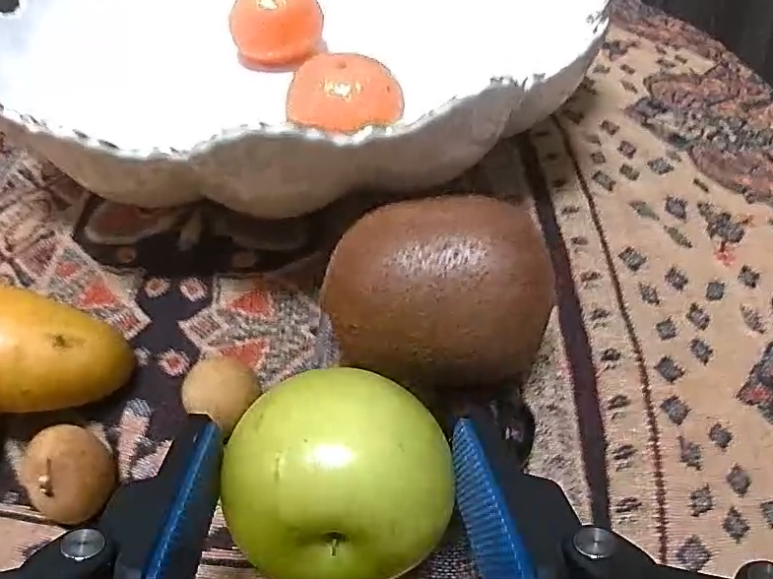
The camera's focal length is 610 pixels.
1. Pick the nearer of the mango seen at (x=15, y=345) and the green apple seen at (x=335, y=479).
The green apple
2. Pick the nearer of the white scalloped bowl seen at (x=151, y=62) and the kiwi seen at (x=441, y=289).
The kiwi
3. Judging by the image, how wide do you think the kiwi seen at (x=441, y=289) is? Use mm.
59 millimetres
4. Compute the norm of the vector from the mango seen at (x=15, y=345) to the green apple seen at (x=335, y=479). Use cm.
10.0 centimetres
